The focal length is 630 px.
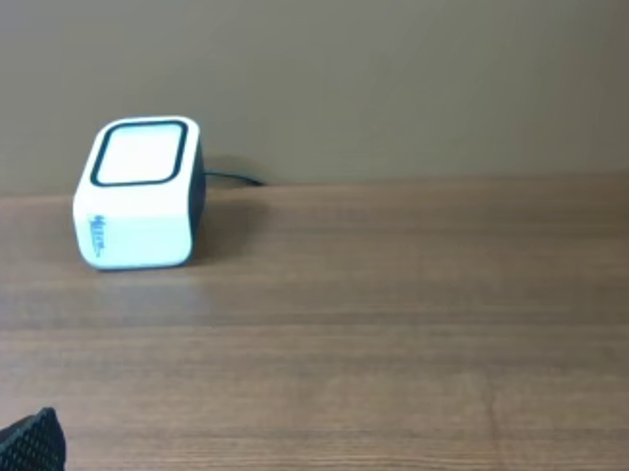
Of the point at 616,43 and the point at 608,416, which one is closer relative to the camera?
the point at 608,416

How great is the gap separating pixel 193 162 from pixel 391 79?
0.201m

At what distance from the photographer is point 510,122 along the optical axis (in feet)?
1.934

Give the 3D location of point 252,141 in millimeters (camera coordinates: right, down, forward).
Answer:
(-59, -93, 619)

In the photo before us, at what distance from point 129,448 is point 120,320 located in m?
0.126

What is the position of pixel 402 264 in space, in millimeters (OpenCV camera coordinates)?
(70, 22, 483)

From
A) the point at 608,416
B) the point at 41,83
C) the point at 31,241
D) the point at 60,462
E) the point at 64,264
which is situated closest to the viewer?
the point at 60,462

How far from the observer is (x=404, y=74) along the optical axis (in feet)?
1.888

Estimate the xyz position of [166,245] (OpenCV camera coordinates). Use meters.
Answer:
(-0.114, 0.007, 0.498)

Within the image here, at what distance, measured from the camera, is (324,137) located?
0.612 metres

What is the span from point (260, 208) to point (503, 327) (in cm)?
27.0

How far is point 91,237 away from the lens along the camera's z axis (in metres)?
0.497

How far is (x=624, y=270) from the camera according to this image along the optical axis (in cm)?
45.1

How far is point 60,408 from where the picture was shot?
14.75 inches

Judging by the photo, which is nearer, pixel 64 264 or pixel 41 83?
pixel 64 264

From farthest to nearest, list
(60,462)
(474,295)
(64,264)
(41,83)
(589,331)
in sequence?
(41,83)
(64,264)
(474,295)
(589,331)
(60,462)

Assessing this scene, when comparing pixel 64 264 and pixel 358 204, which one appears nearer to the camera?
pixel 64 264

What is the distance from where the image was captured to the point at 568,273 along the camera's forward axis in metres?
0.453

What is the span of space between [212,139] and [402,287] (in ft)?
0.882

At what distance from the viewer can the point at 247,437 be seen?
340 millimetres

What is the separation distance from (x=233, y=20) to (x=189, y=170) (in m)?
0.155

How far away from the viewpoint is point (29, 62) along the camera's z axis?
596 millimetres

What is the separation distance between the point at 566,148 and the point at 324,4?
27.3 centimetres
